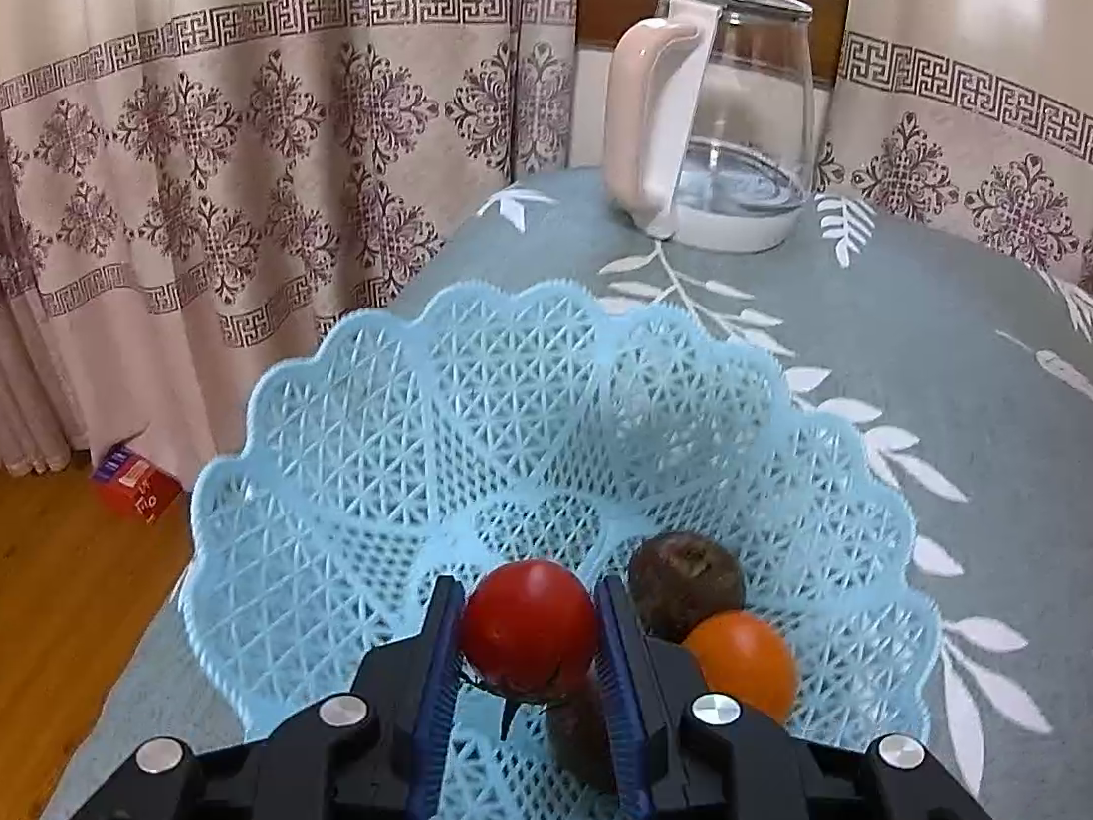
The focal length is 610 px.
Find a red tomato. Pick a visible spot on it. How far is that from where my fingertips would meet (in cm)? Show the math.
Where the fingertips would meet: pixel (523, 602), depth ≈ 13.1 cm
Red tomato: pixel (529, 625), depth ≈ 10.6 cm
Forward = object depth − fingertip depth = 10.6 − 13.1 = -2.5 cm
Right of the fingertips ≈ 0.1 cm
Down from the fingertips ≈ -0.2 cm
Total distance = √(forward² + right² + down²) = √((-2.5)² + 0.1² + (-0.2)²) = 2.5 cm
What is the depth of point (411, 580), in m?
0.196
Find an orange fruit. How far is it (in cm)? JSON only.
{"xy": [746, 663], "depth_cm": 14.9}
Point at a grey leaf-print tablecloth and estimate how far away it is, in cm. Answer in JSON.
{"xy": [980, 349], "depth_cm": 32.7}
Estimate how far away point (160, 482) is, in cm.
111.6
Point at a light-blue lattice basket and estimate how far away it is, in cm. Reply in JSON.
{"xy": [352, 429], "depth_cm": 20.1}
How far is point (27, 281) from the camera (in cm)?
90.2
